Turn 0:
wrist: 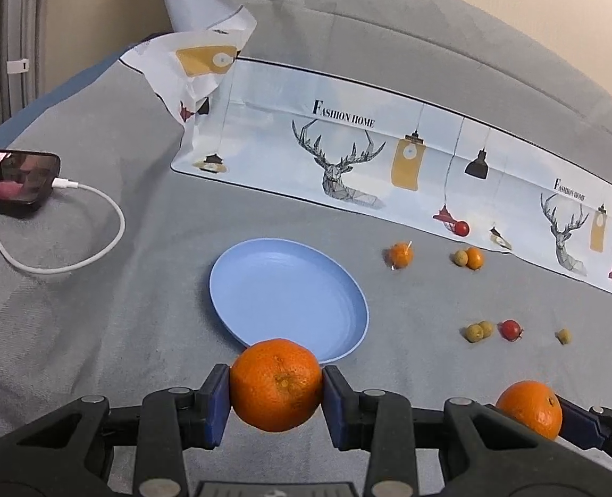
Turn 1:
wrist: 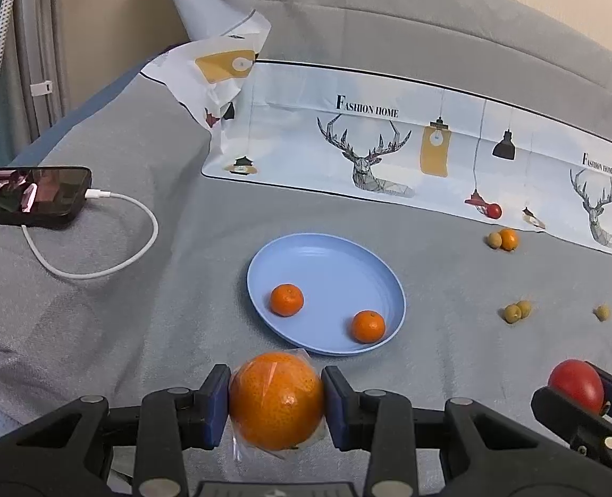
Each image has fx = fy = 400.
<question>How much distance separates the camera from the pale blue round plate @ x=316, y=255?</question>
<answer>526 millimeters</answer>
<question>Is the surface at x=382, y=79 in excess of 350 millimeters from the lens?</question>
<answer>Yes</answer>
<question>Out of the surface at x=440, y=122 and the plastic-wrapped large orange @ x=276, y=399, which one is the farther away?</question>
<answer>The surface at x=440, y=122</answer>
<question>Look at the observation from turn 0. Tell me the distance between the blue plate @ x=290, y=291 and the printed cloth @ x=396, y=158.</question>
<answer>428 millimeters</answer>
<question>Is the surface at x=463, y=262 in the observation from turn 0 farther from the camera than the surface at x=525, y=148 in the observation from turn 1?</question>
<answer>No</answer>
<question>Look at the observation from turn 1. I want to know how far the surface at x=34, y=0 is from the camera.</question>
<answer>516 millimeters</answer>
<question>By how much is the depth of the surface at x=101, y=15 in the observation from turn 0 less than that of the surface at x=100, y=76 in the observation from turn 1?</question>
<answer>126 millimeters</answer>
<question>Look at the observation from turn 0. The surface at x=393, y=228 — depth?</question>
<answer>684 millimeters</answer>
